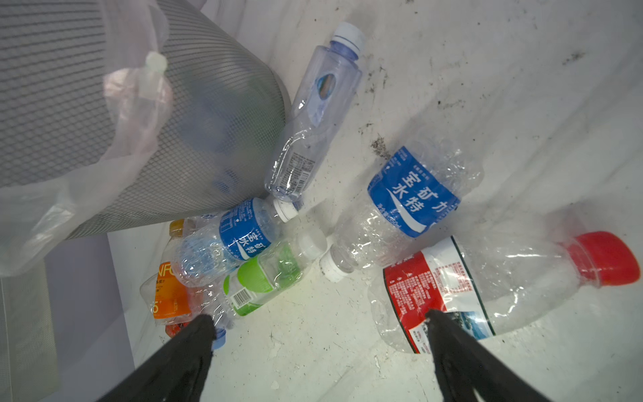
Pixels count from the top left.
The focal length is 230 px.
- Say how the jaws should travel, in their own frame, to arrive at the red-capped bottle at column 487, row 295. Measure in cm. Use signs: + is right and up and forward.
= 12.8, -5.1, 5.5
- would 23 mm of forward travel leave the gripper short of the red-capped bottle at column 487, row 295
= Yes
